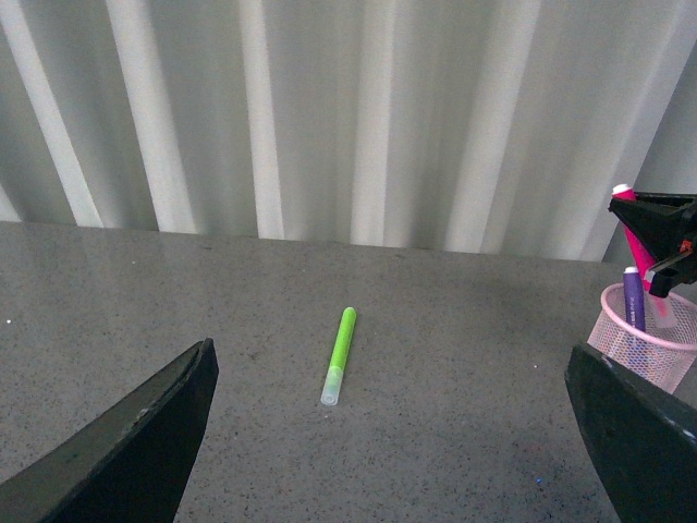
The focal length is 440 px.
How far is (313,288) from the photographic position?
571 millimetres

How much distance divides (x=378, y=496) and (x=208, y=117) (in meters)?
0.531

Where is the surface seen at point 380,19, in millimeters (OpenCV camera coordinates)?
(37, -288, 501)

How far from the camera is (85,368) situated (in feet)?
1.417

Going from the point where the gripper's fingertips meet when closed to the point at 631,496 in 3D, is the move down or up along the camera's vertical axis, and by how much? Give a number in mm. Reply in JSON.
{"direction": "down", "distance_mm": 21}

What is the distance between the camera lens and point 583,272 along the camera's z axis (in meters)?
0.637

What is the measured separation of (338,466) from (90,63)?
597 mm

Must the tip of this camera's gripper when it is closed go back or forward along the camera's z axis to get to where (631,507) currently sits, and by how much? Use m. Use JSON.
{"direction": "back", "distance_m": 0.022}

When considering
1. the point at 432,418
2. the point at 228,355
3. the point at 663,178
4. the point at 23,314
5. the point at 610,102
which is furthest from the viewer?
the point at 663,178

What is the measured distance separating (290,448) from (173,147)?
1.460ft

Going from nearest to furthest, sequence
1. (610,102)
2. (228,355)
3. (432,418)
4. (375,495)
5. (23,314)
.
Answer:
1. (375,495)
2. (432,418)
3. (228,355)
4. (23,314)
5. (610,102)

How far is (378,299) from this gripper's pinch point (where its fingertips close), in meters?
0.457

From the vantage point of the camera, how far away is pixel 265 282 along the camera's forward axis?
1.901 feet

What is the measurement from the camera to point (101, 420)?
0.071m

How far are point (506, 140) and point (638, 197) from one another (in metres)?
0.243

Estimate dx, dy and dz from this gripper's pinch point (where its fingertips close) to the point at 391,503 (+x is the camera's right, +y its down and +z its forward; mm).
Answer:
(24, 157, 224)

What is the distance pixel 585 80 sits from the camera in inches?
21.67

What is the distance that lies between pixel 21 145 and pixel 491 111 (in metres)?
0.689

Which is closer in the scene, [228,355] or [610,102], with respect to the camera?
[228,355]

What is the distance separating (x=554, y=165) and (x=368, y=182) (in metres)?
0.270

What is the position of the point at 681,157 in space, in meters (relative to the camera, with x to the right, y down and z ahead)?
(0.456, -0.151, 0.590)

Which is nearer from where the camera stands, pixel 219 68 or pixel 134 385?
pixel 134 385

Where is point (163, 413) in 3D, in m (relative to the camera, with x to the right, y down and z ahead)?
(-0.032, 0.026, 0.076)

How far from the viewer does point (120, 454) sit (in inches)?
2.55

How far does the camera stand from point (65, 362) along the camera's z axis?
17.32 inches

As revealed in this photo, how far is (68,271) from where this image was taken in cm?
58.3

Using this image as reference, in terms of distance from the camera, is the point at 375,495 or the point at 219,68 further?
the point at 219,68
